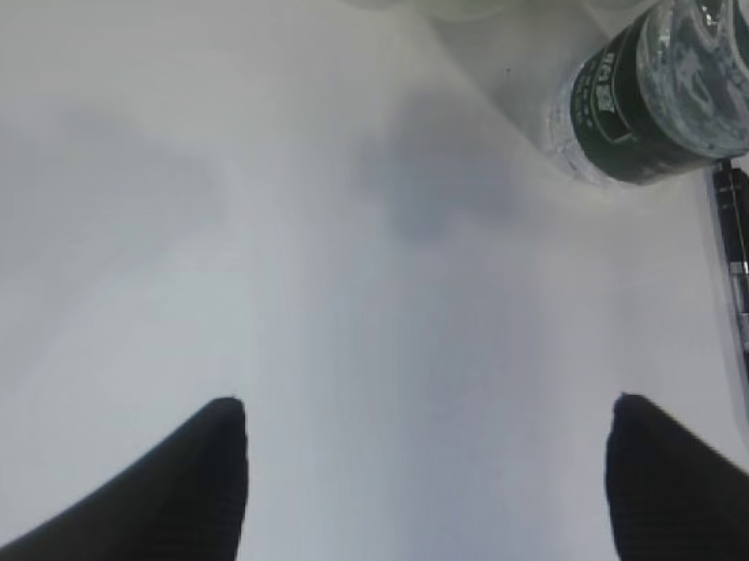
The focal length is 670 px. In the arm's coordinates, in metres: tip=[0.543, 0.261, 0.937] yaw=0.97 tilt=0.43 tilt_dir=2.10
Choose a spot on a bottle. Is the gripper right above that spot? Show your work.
Bottle: pixel (688, 86)
Going straight down, the gripper lands at: (348, 351)
Offset right in the picture ≈ 0.088 m
Offset up in the picture ≈ 0.086 m
Picture right, in the arm's axes = (cos(yaw), sin(yaw)) = (cos(0.97), sin(0.97)) = (0.565, 0.825)
Picture up, in the arm's axes = (-sin(yaw), cos(yaw)) = (-0.825, 0.565)
Move = offset right × picture right + offset up × picture up = 0.088 × (0.565, 0.825) + 0.086 × (-0.825, 0.565) = (-0.021, 0.121) m
Goal = tip + move = (0.543, 0.261) + (-0.021, 0.121) = (0.522, 0.382) m
Distance to move = √((-0.021)² + 0.121²) = 0.123 m
Lined up (within 0.02 m)? 0.123 ≥ 0.02, so no
